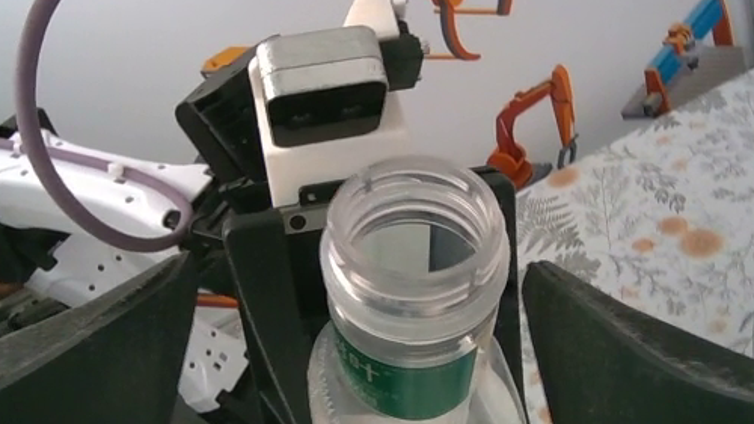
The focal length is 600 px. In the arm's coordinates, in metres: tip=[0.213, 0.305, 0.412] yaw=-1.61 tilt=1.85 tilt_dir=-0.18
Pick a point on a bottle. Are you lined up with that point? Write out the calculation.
Bottle: pixel (416, 356)
Going straight down, the gripper lands at: (359, 271)
Offset right in the image ≈ 0.006 m
Offset up in the image ≈ -0.013 m
Image right, in the arm's axes = (cos(yaw), sin(yaw)) = (cos(-1.61), sin(-1.61)) = (-0.039, -0.999)
Image up, in the arm's axes = (-sin(yaw), cos(yaw)) = (0.999, -0.039)
Move = offset right × image right + offset up × image up = 0.006 × (-0.039, -0.999) + (-0.013) × (0.999, -0.039) = (-0.013, -0.005) m
Goal = tip + move = (0.213, 0.305) + (-0.013, -0.005) = (0.200, 0.300) m
Length of the move = √((-0.013)² + (-0.005)²) = 0.014 m
Lined up (within 0.02 m)? 0.014 < 0.02, so yes
